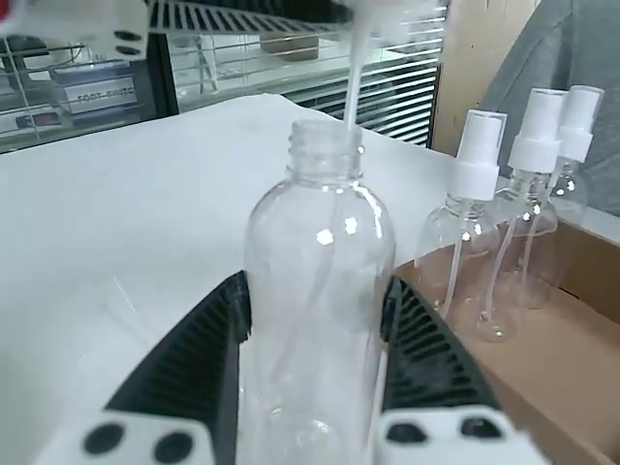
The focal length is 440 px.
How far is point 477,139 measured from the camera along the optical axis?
8.49 inches

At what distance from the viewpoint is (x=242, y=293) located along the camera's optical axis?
13.1 centimetres

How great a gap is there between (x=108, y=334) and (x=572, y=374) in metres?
0.296

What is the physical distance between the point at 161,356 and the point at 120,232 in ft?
1.089

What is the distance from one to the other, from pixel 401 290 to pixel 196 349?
59 mm

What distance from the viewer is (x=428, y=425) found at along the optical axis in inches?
2.99

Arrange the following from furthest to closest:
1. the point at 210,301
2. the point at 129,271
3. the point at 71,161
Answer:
the point at 71,161 → the point at 129,271 → the point at 210,301

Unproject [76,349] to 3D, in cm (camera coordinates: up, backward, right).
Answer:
(-7.4, -27.8, -15.4)

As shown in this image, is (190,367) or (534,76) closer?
(190,367)

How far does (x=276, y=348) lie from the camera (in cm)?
13.4

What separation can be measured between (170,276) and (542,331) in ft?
0.902

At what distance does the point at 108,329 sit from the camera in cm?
29.5

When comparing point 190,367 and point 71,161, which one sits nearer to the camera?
point 190,367

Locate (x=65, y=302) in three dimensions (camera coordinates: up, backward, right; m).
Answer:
(-0.050, -0.314, -0.182)

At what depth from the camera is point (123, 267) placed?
354mm

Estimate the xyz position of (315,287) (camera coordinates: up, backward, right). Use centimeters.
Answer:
(-1.5, -12.3, -0.1)

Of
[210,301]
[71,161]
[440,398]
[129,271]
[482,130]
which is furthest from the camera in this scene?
[71,161]

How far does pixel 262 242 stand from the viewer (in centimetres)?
12.4

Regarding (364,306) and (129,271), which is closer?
(364,306)

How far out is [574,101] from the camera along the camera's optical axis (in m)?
0.247

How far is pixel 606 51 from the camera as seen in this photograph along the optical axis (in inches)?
15.61

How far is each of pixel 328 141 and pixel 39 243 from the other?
35.3 centimetres
